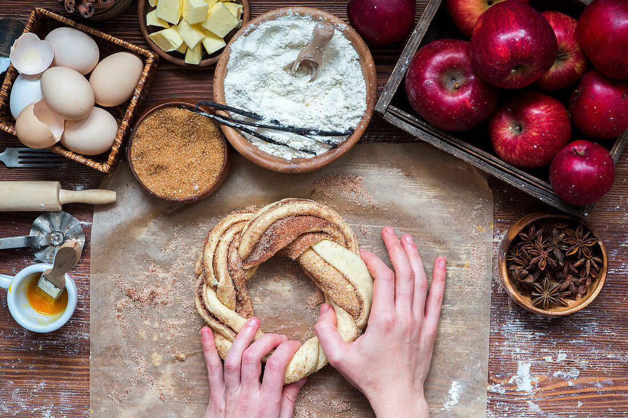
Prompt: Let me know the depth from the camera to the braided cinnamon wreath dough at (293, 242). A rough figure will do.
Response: Approximately 57 cm

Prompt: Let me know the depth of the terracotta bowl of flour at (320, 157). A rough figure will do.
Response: Approximately 57 cm

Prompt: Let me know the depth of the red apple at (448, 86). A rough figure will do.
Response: Approximately 53 cm

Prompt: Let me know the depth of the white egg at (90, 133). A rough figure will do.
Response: Approximately 55 cm

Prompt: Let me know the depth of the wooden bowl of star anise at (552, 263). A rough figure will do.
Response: Approximately 58 cm

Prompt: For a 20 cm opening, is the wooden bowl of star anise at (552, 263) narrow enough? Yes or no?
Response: Yes

